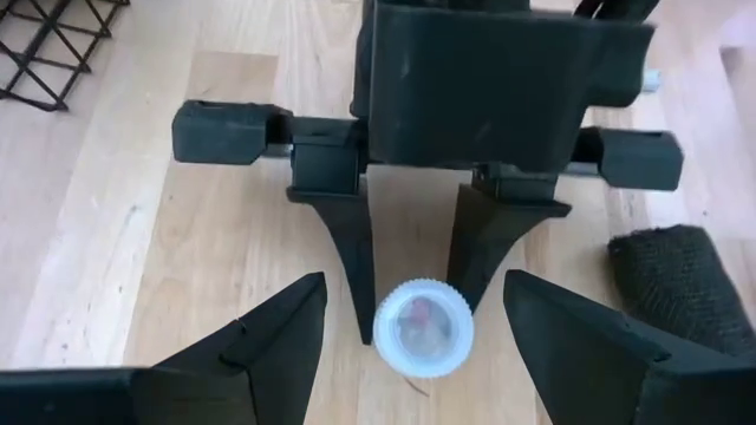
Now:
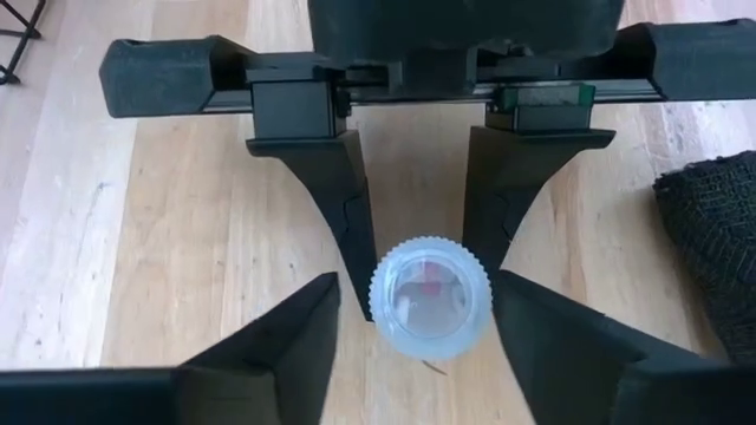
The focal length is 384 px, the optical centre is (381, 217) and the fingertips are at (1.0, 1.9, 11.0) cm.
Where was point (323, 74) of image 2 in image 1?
[353, 143]
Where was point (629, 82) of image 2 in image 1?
[585, 164]
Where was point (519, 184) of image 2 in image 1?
[498, 240]
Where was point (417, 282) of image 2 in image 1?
[415, 316]
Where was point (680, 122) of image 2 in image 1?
[632, 193]
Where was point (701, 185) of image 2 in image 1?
[643, 250]
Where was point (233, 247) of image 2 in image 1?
[249, 271]
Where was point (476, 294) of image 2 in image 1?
[461, 328]
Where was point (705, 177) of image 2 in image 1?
[647, 243]
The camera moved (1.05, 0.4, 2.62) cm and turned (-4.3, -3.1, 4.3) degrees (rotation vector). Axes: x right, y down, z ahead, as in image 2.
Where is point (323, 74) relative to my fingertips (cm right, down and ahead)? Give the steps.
In image 1: (353, 143)
Lens distortion: small
Without the rotation = (353, 143) rotated by (4.3, 3.1, -4.3) degrees = (367, 114)
Parallax in x = 367 - 323 = 44 px
Pixels from centre = 367 - 381 = -14 px
Depth = (focal length · move right - pixels from centre · move ahead) / parallax = (384 · 1.05 - (-14) · 2.62) / 44 = (403.2 - (-36.68)) / 44 = 439.88 / 44 = 10.0 cm
Right of the camera = (x - centre x) · depth / focal length = (323 - 381) · 10.0 / 384 = -1.5 cm
Down from the camera = (y - centre y) · depth / focal length = (74 - 217) · 10.0 / 384 = -3.7 cm
From the fingertips = (right, down, depth) - fingertips = (-1.5, -3.7, 10.0) - (1.0, 1.9, 11.0) = (-2.5, -5.6, -1.0) cm
Between the fingers? no
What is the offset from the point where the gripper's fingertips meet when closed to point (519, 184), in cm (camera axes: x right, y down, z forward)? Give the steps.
In image 1: (498, 240)
Lens distortion: small
Without the rotation = (498, 240) rotated by (4.3, 3.1, -4.3) degrees = (521, 202)
Parallax in y = 202 - 184 = 18 px
Pixels from centre = 202 - 217 = -15 px
Depth = (focal length · move down - pixels from centre · move ahead) / parallax = (384 · 0.4 - (-15) · 2.62) / 18 = (153.6 - (-39.3)) / 18 = 192.9 / 18 = 10.7 cm
Right of the camera = (x - centre x) · depth / focal length = (519 - 381) · 10.7 / 384 = 3.8 cm
Down from the camera = (y - centre y) · depth / focal length = (184 - 217) · 10.7 / 384 = -0.9 cm
From the fingertips = (right, down, depth) - fingertips = (3.8, -0.9, 10.7) - (1.0, 1.9, 11.0) = (2.8, -2.8, -0.3) cm
Between the fingers? no
